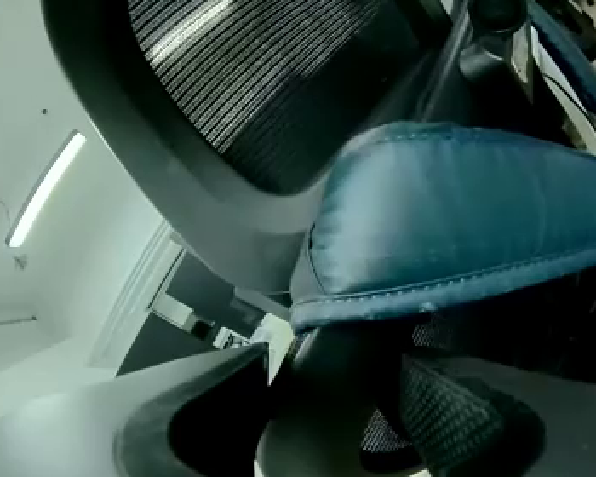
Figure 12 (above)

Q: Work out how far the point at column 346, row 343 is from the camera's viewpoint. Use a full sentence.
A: The scene depth at the point at column 346, row 343 is 8.7cm.
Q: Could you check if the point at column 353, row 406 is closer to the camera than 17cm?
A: yes
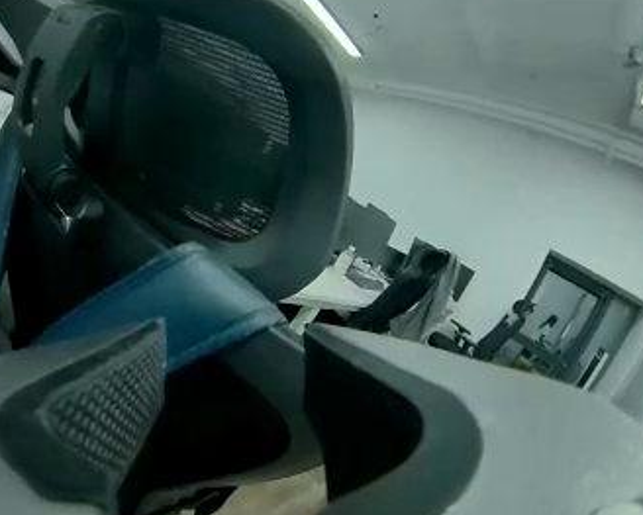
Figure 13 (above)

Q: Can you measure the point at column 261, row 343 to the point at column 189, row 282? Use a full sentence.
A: As the crow flies, the point at column 261, row 343 to the point at column 189, row 282 is 5.0cm.
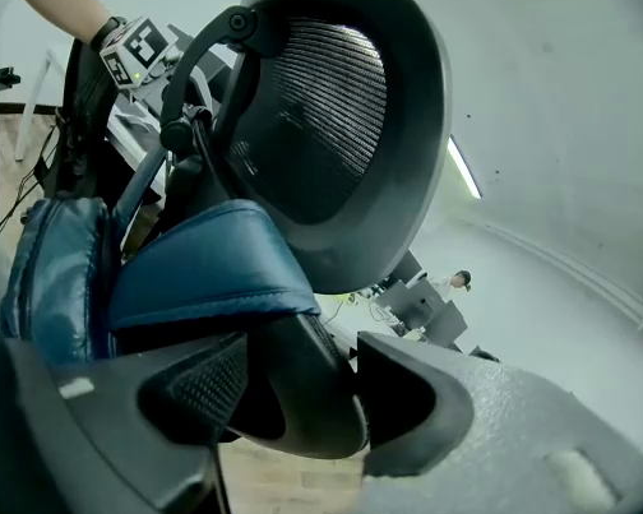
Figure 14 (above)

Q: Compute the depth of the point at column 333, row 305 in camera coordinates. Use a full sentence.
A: The distance from the camera to the point at column 333, row 305 comes out to 81.5cm.
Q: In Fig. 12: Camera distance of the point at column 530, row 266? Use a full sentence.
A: From the lens, the point at column 530, row 266 is about 6.8cm away.
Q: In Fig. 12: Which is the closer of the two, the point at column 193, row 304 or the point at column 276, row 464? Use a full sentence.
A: The nearer to the camera, of the point at column 193, row 304 and the point at column 276, row 464, is the point at column 276, row 464.
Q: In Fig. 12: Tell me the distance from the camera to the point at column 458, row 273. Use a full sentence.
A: The point at column 458, row 273 appears at a camera distance of 7.3cm.
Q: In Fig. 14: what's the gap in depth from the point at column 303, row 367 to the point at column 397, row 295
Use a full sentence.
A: From the viewpoint, the point at column 397, row 295 is farther than the point at column 303, row 367 by approximately 130.2cm.
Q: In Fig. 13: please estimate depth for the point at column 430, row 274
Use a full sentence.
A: The point at column 430, row 274 appears at a camera distance of 147.9cm.
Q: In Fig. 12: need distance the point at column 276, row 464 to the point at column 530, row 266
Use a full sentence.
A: Measured point to point, the point at column 276, row 464 and the point at column 530, row 266 are 11.6cm apart.
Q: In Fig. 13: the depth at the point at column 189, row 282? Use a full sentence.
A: The point at column 189, row 282 sits 14.6cm from the camera.
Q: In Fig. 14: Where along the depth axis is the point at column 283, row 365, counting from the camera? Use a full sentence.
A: The distance from the camera to the point at column 283, row 365 comes out to 8.8cm.
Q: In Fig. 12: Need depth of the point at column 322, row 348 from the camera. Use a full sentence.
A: Along the camera's viewing axis, the point at column 322, row 348 is 8.8cm out.
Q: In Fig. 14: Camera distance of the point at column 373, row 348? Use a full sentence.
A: From the look of it, the point at column 373, row 348 is 7.7cm from the camera.
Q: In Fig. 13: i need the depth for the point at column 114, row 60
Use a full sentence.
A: The distance from the camera to the point at column 114, row 60 comes out to 11.9cm.
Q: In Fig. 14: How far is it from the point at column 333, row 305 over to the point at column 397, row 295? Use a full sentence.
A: In the real scene, the point at column 333, row 305 and the point at column 397, row 295 are separated by 77.1cm, point to point.
